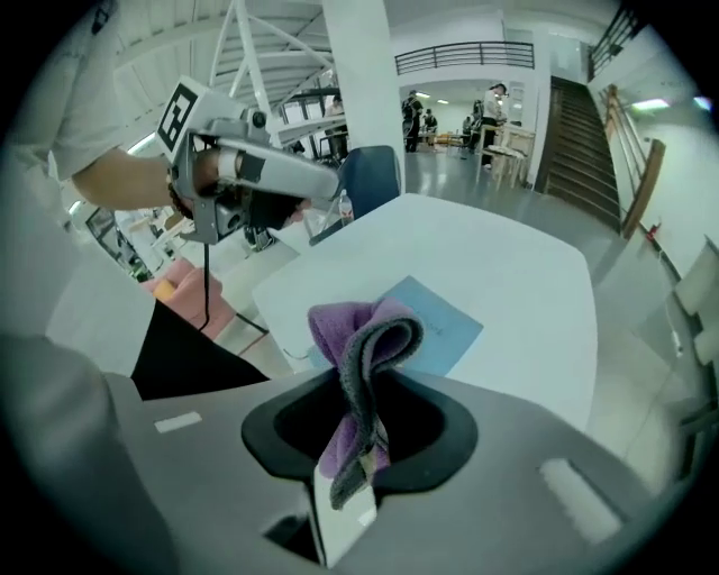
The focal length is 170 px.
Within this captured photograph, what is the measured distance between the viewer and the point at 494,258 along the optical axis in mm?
304

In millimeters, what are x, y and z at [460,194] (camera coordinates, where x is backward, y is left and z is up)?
(-1563, -1070, 967)

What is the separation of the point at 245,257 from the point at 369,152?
2.017m

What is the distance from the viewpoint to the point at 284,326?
0.913ft

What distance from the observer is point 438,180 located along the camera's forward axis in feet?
6.501

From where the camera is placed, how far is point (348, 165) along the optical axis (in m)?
0.864

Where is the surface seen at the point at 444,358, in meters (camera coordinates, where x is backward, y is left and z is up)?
(-0.195, -0.107, -0.097)

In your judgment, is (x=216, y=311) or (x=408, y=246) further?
(x=216, y=311)

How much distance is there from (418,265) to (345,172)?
850 mm

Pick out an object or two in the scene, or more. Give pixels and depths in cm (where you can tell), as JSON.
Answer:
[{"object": "notebook", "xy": [440, 329], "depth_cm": 22.2}, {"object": "cloth", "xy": [362, 335]}]

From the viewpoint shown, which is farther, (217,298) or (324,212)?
(324,212)

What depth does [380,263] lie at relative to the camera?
13.83 inches

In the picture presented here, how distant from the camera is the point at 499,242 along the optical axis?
33.3cm

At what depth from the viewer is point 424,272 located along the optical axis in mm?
315

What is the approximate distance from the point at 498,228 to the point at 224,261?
2.918 metres

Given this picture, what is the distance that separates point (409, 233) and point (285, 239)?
1645mm

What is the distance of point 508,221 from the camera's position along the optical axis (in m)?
0.376

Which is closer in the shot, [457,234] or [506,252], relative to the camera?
[506,252]
